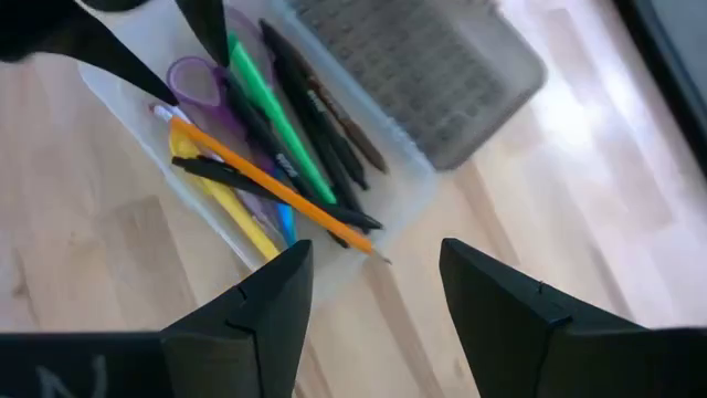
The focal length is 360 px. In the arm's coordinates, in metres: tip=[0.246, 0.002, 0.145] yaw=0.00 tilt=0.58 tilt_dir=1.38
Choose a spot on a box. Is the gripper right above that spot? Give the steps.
Box: at (351, 190)
Where the gripper would land: (341, 268)
Offset right in the image ≈ 0.007 m
Offset up in the image ≈ 0.055 m
Image right, in the arm's axes = (cos(yaw), sin(yaw)) = (cos(0.00), sin(0.00)) = (1.000, 0.000)
Image up, in the arm's axes = (-sin(yaw), cos(yaw)) = (0.000, 1.000)
Move = offset right * image right + offset up * image up = 0.007 * (1.000, 0.000) + 0.055 * (0.000, 1.000) = (0.007, 0.055) m
New position = tip + move = (0.246, 0.002) + (0.007, 0.055) = (0.253, 0.057) m
Distance to move = sqrt(0.007^2 + 0.055^2) = 0.055 m
Lined up (within 0.02 m)? 0.055 >= 0.02, so no
